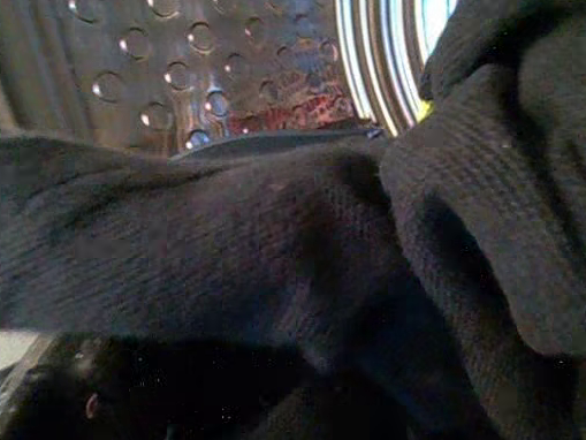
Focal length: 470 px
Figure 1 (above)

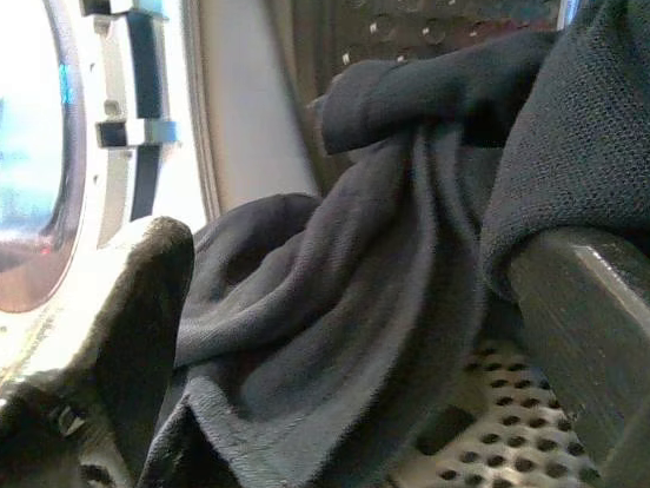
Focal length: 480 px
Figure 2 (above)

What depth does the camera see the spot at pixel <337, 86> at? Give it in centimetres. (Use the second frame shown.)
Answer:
roughly 15.7 cm
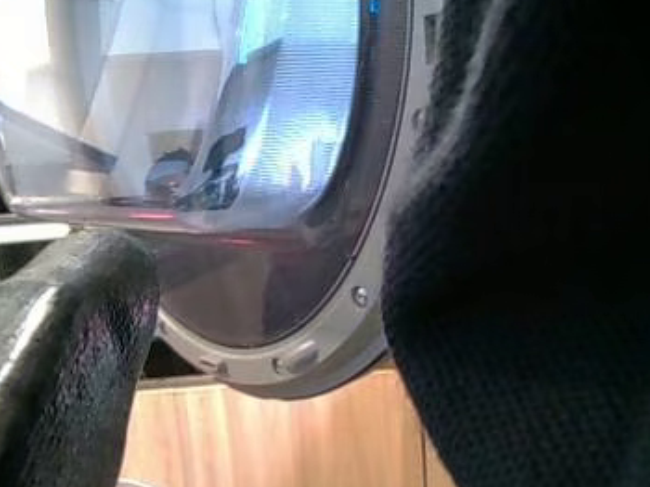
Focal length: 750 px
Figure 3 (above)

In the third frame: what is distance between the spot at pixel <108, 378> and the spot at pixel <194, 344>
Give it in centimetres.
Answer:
roughly 37.8 cm
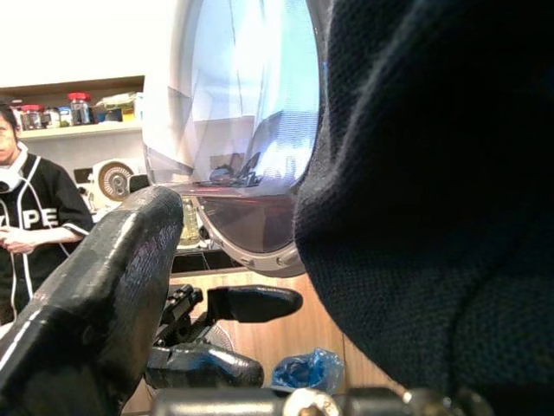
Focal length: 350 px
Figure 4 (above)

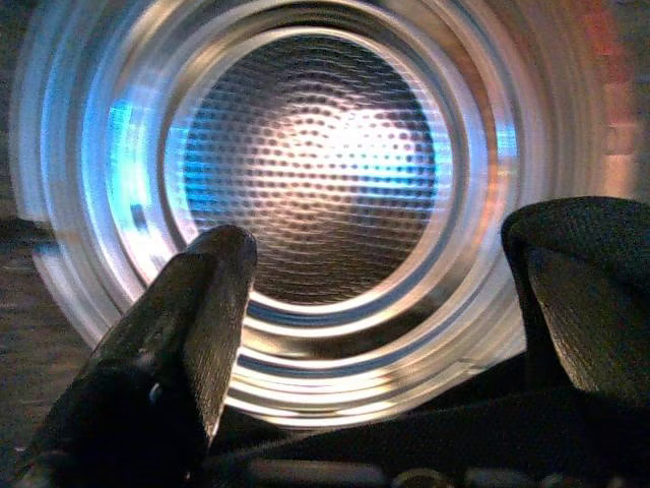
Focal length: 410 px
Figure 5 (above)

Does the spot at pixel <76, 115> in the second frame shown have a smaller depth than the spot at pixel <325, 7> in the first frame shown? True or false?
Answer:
true
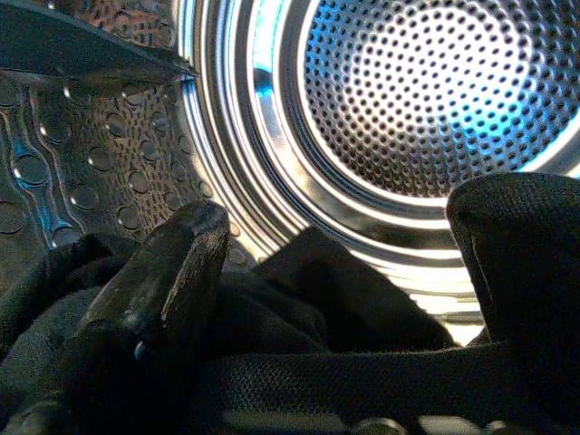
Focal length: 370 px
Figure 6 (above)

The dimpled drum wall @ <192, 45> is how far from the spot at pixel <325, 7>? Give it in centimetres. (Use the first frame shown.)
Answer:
roughly 16.5 cm
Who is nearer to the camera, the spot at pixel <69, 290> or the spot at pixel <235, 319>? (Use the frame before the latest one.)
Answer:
the spot at pixel <235, 319>
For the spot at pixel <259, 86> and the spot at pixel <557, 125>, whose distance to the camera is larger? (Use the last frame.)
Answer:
the spot at pixel <259, 86>
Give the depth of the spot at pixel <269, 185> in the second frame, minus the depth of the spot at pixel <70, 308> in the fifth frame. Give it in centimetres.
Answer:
-11.0 cm
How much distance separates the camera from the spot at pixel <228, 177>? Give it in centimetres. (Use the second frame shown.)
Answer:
roughly 32.0 cm
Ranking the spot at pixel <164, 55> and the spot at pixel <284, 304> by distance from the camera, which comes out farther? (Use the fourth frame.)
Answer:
the spot at pixel <164, 55>
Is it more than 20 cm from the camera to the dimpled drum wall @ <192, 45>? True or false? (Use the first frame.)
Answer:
true
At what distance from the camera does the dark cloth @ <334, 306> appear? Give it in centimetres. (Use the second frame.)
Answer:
roughly 12.8 cm
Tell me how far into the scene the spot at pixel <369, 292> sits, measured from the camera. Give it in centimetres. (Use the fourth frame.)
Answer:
roughly 7.2 cm
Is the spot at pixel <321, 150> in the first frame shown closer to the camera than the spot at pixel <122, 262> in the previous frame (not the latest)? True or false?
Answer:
true
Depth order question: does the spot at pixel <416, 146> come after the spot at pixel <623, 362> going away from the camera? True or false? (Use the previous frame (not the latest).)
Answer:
true
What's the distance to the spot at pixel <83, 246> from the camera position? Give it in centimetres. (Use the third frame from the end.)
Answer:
roughly 6.9 cm
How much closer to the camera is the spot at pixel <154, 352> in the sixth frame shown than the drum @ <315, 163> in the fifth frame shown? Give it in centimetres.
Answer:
41.8 cm
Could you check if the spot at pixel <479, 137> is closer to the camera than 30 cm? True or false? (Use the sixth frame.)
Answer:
false
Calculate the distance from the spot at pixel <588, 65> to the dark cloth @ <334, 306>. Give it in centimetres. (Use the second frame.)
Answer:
roughly 7.9 cm
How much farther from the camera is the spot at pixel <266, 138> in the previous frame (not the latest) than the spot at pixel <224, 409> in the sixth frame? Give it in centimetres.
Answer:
41.2 cm
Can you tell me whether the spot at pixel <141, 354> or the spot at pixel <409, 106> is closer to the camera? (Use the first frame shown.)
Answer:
the spot at pixel <141, 354>
